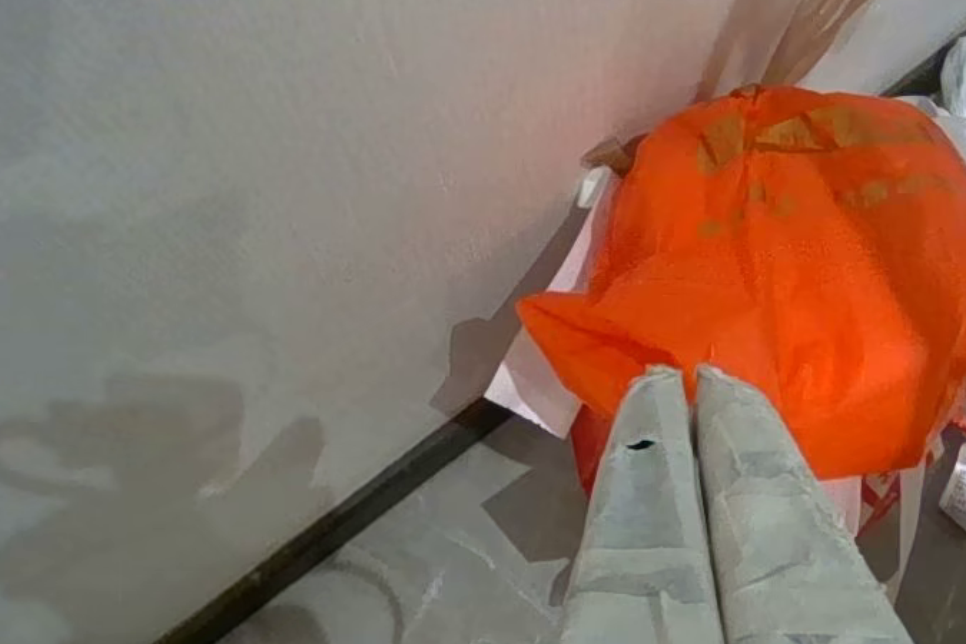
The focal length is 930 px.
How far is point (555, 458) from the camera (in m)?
0.719
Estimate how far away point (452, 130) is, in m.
0.390
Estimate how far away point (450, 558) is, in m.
0.693
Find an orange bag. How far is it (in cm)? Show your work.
Pixel: (806, 264)
Endpoints: (639, 146), (933, 436)
Apparent span = sqrt((933 - 639)**2 + (436 - 146)**2) = 413 px
Physical span ~ 19.5 cm
Distance from the camera = focal length * physical span / apparent span = 930 * 19.5 / 413 = 43.9 cm
